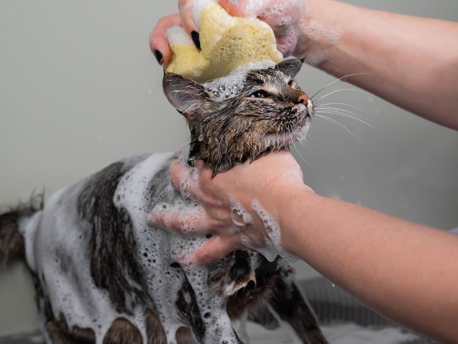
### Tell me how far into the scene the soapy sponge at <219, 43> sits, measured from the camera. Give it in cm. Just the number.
80.5

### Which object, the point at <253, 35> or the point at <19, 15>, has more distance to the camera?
point at <19, 15>

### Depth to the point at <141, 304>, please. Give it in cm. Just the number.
94.5

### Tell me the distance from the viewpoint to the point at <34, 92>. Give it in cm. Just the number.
108.8

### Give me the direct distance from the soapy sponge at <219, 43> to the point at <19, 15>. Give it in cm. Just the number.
36.1

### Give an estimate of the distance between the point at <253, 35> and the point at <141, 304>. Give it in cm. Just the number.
31.8

